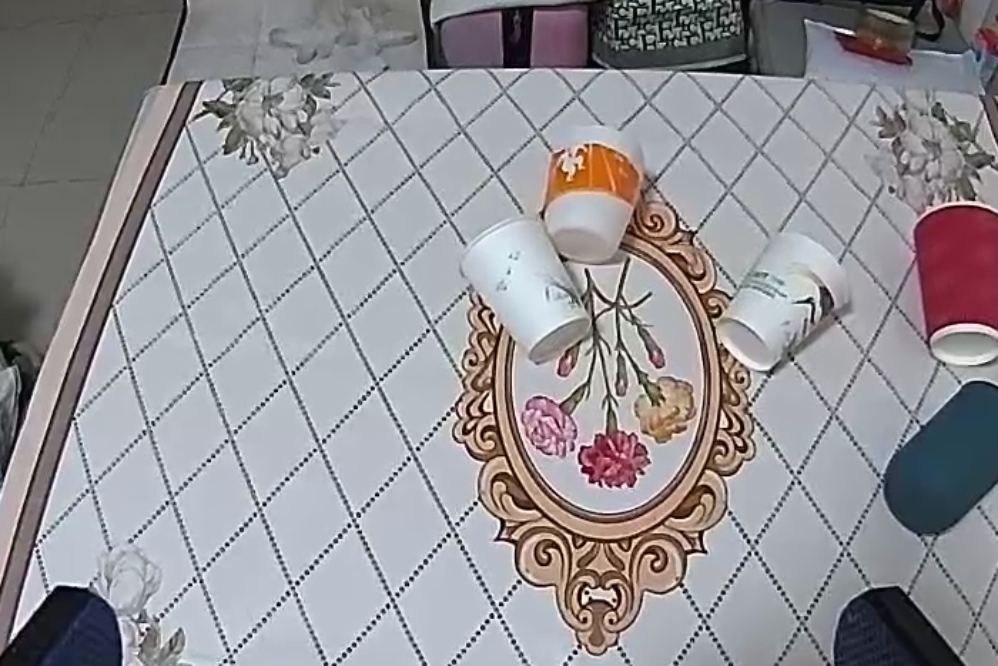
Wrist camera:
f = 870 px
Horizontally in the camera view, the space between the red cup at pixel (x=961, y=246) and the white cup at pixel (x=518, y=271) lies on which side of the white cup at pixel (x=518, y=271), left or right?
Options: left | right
right
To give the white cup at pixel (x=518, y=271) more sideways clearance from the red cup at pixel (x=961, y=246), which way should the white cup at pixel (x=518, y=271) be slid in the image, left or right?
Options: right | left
left
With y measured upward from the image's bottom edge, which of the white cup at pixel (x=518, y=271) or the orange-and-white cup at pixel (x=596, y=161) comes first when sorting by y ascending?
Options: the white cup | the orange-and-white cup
the white cup
